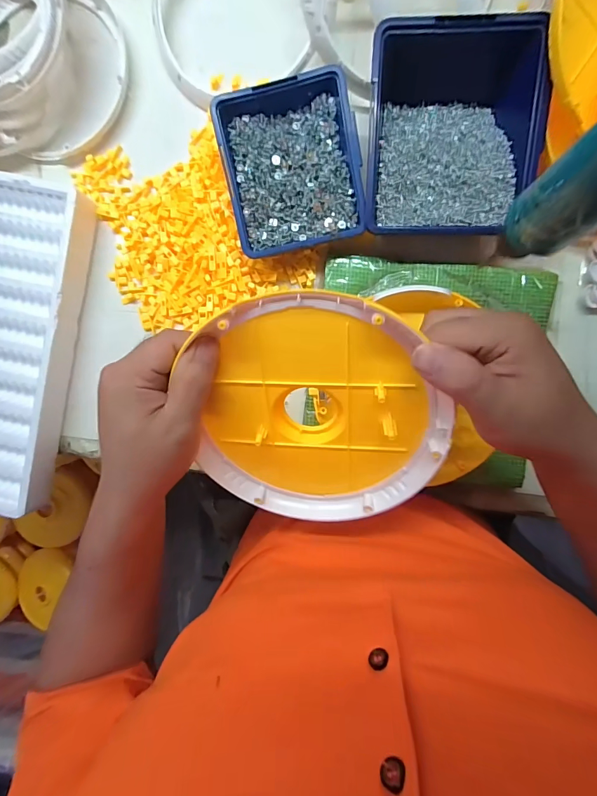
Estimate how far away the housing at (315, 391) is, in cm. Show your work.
Edges: (204, 412), (456, 412)
Real size ≈ 17.3 cm
Size in the image = 456 - 204 = 252 px
Focal length ≈ 370 px
Distance = focal length * real size / size in the image = 370 * 17.3 / 252 = 25.4 cm
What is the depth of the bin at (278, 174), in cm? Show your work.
Edges: (273, 82), (311, 248)
Real size ≈ 16.3 cm
Size in the image = sqrt((311 - 273)^2 + (248 - 82)^2) = 170 px
Distance = focal length * real size / size in the image = 370 * 16.3 / 170 = 35.5 cm
